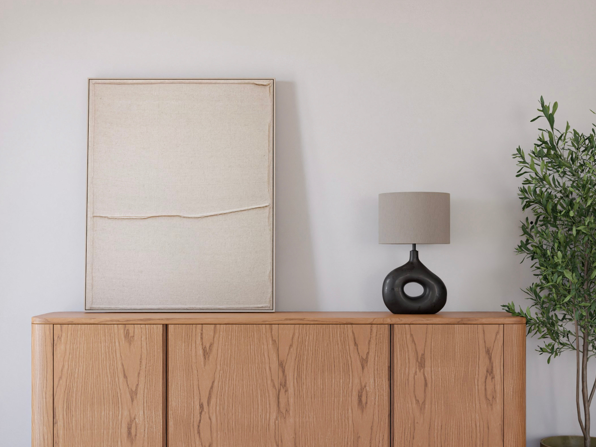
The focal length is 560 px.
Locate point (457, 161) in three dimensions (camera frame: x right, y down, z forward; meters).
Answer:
(0.79, -0.31, 2.81)

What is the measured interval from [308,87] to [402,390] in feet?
4.98

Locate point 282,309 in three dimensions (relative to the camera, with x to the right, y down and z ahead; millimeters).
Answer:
(-79, 428, 2777)

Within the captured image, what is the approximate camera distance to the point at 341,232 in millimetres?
2799

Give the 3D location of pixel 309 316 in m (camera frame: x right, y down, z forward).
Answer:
(0.05, 0.41, 2.45)

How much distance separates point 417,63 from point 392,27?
8.5 inches

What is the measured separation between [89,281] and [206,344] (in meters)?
0.72

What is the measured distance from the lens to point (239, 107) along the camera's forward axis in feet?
9.06

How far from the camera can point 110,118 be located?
9.05 feet

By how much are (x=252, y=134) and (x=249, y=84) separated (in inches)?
9.6

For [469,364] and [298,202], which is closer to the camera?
[469,364]

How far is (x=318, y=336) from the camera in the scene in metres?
2.39

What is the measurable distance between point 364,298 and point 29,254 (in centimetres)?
168

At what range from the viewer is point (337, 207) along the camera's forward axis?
2.80m

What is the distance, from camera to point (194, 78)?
2783 millimetres

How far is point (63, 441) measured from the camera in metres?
2.35

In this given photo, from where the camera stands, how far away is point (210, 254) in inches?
106

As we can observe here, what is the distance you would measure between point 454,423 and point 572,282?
790 millimetres

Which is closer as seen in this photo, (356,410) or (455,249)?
(356,410)

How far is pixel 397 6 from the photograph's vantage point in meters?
2.86
